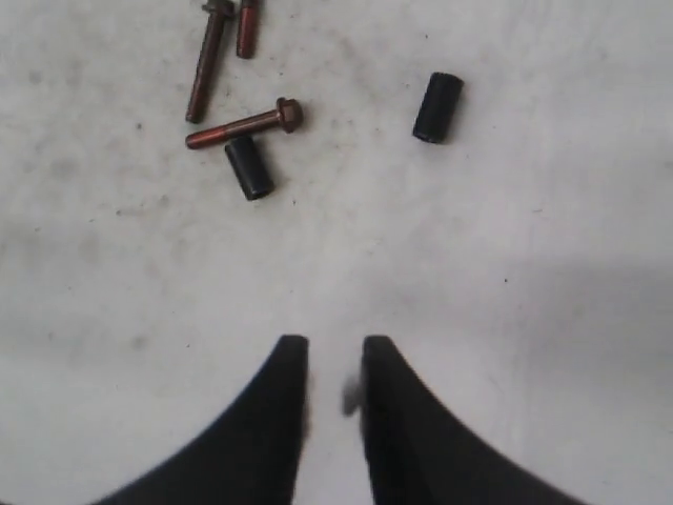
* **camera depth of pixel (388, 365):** 4 inches.
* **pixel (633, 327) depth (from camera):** 10 inches.
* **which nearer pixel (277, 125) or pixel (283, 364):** Pixel (283, 364).
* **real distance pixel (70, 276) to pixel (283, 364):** 11 inches.
